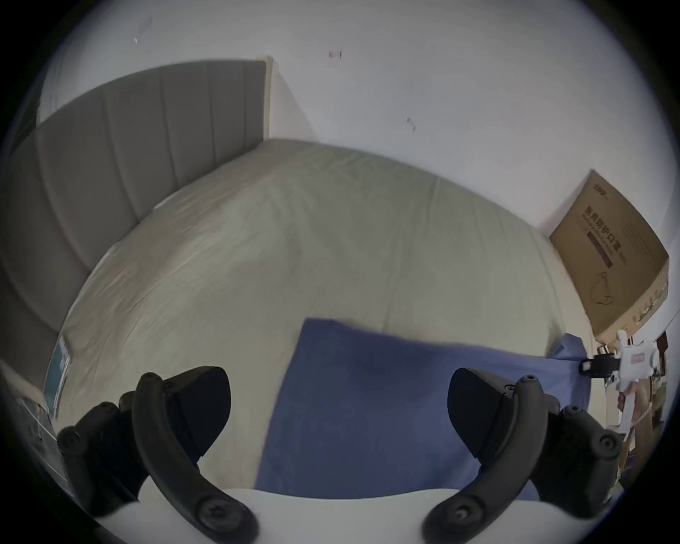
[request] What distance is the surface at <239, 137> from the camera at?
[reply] 53.4 cm
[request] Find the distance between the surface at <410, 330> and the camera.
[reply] 24.2 cm
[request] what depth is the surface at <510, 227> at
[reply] 54.3 cm
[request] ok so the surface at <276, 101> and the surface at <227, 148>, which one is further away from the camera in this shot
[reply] the surface at <276, 101>
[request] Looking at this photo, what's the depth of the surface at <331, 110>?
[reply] 60.6 cm
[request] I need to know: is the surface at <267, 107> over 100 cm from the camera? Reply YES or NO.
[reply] NO
